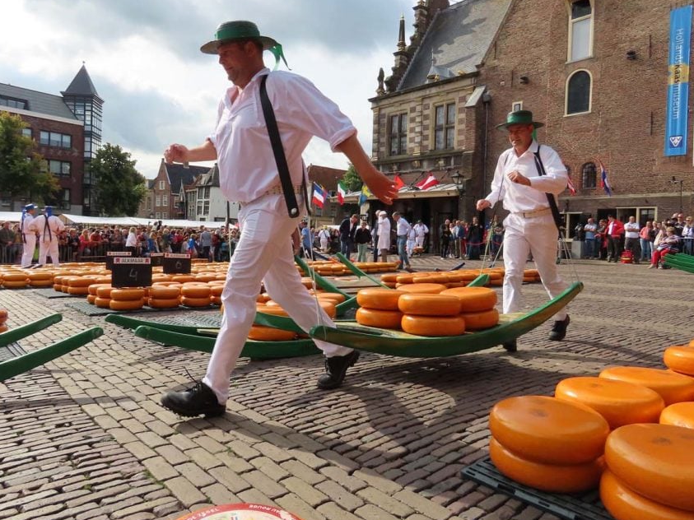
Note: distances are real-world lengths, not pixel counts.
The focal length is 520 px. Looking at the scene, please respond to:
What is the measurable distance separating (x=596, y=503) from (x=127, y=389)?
9.74 feet

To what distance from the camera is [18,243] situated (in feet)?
66.3

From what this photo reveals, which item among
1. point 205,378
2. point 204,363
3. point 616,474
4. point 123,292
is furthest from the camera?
point 123,292

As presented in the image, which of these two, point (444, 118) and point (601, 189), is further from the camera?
point (444, 118)

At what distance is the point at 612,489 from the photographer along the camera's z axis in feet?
6.54

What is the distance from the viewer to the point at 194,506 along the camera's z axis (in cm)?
209

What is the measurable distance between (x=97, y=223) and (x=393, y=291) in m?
32.7

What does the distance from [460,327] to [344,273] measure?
30.2 feet

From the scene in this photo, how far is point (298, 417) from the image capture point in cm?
315

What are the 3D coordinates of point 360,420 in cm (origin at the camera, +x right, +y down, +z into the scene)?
(8, 95, 311)

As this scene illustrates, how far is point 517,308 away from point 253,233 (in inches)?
128

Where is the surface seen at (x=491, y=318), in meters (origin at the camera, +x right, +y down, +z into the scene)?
(1.13, 0.45, 4.13)

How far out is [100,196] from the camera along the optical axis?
50.0 metres

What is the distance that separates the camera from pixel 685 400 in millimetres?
2720

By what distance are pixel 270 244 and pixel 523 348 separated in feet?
10.7

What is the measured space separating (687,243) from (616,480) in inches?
802

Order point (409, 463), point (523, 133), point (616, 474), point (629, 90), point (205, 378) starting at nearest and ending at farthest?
point (616, 474)
point (409, 463)
point (205, 378)
point (523, 133)
point (629, 90)

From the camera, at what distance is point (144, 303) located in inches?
302

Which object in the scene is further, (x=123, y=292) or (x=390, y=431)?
(x=123, y=292)

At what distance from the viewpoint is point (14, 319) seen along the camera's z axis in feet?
22.0

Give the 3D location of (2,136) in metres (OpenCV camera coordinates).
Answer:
(-27.59, -9.90, 40.19)

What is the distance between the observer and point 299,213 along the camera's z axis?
306 cm

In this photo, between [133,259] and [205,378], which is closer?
[205,378]
